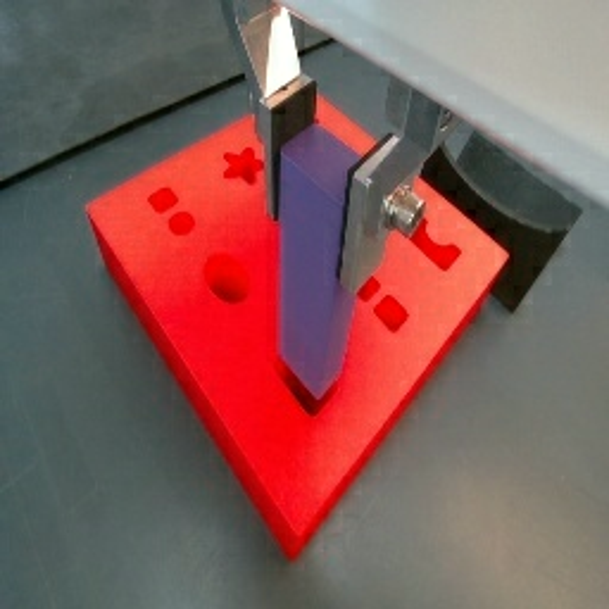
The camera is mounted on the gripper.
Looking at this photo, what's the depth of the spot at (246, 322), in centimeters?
23.2
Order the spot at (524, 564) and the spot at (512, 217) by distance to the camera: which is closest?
spot at (524, 564)
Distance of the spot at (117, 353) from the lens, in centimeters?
26.9
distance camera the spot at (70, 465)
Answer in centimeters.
23.0
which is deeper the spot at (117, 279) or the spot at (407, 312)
spot at (117, 279)
